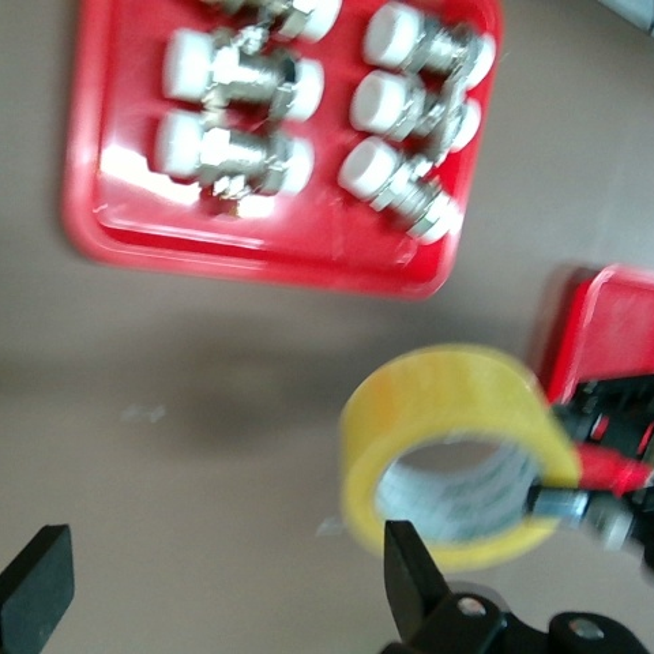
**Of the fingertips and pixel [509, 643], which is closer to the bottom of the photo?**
Pixel [509, 643].

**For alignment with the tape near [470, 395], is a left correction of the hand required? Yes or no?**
No.

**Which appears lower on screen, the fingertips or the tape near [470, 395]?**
The fingertips.

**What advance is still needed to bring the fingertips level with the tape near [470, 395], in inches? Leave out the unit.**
4.9

